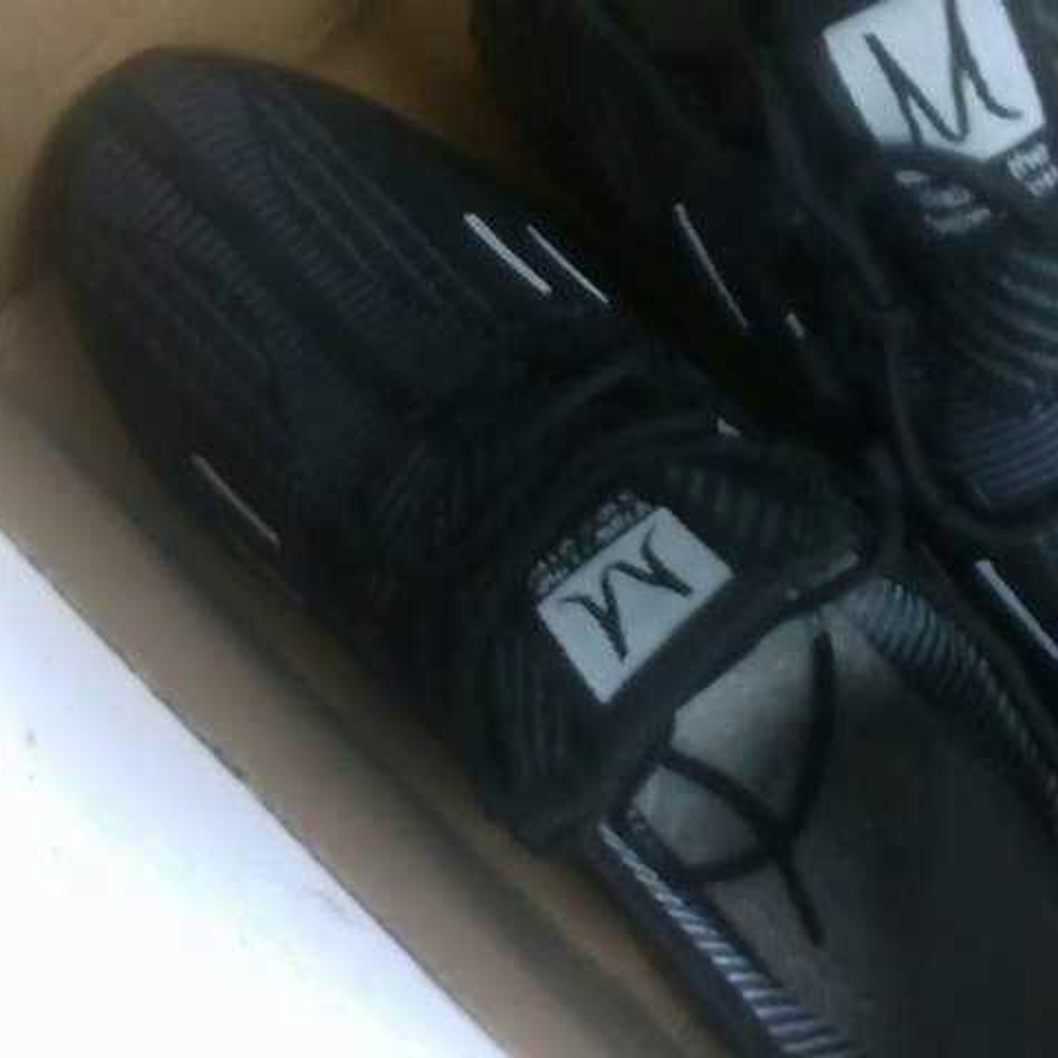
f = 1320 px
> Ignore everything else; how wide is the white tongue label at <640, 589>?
2.6 centimetres.
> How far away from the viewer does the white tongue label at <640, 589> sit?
19.1 centimetres.
